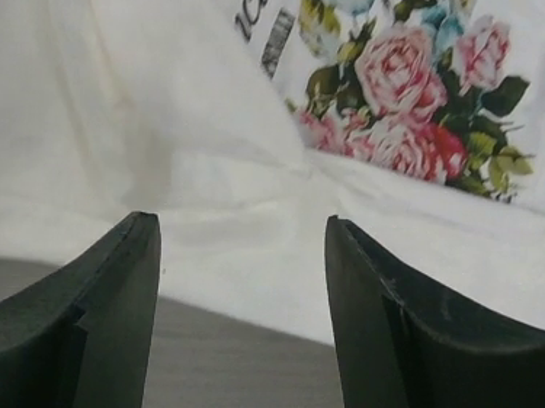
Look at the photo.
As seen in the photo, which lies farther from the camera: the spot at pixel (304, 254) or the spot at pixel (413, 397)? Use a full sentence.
Between the spot at pixel (304, 254) and the spot at pixel (413, 397), the one lying at greater depth is the spot at pixel (304, 254).

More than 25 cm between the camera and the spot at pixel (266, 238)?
yes

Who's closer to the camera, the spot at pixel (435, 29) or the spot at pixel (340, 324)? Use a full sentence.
Measured from the camera, the closer of the spot at pixel (435, 29) and the spot at pixel (340, 324) is the spot at pixel (340, 324).

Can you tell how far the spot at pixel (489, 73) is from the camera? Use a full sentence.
In camera coordinates, the spot at pixel (489, 73) has a depth of 39.3 cm.

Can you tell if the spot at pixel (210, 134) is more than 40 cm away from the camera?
no

